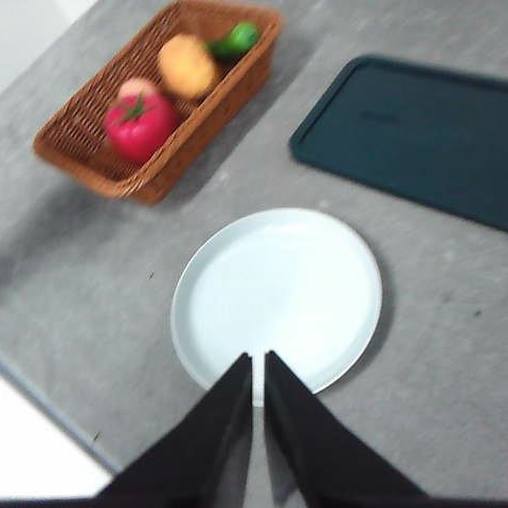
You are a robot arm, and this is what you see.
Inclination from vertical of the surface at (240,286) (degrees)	89
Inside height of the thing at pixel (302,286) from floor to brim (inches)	0.5
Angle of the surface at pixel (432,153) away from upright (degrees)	89
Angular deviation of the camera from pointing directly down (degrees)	36
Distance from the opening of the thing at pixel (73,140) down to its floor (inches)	2.1
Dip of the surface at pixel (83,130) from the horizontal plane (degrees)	77
